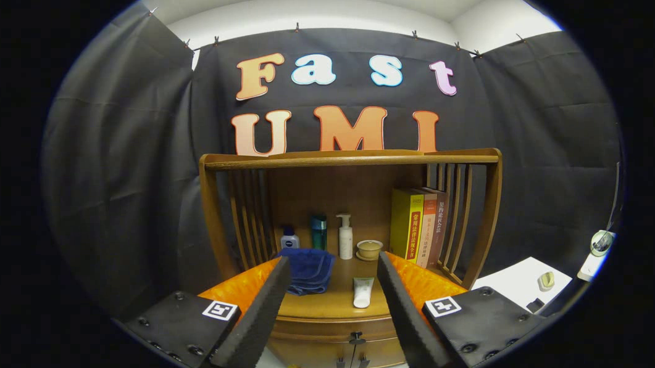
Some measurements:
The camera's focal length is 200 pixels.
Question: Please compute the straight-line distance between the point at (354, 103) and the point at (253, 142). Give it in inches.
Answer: 24.5in

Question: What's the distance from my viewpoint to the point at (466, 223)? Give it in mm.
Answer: 429mm

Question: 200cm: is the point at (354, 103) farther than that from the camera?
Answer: no

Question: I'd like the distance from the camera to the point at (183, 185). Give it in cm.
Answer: 91.1cm

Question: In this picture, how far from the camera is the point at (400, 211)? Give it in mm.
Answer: 608mm

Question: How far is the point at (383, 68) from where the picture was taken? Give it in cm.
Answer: 102.6cm

